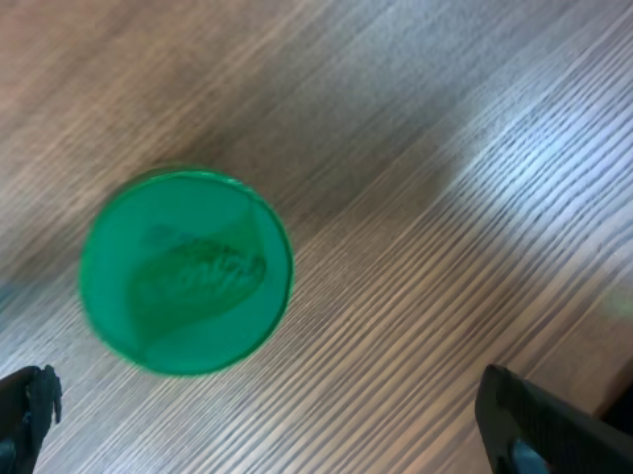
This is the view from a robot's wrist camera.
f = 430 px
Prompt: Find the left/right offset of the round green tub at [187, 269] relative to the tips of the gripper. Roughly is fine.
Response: Left by 0.02 m

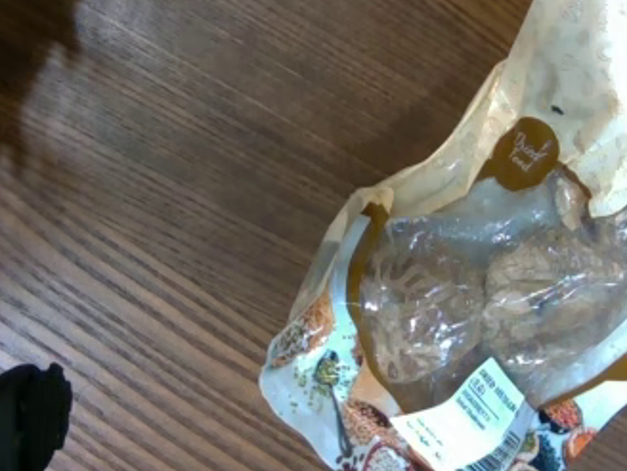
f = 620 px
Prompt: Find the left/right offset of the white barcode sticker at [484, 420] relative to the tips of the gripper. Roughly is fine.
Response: Right by 0.04 m

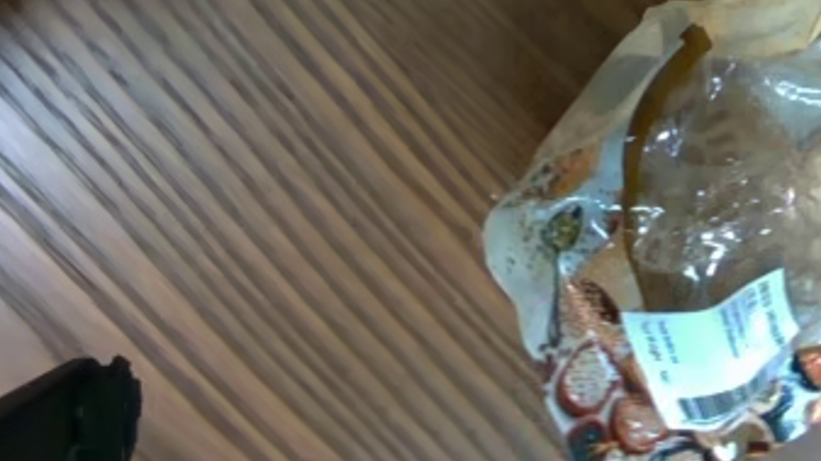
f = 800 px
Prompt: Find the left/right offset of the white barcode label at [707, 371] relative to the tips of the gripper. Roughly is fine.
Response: Right by 0.05 m

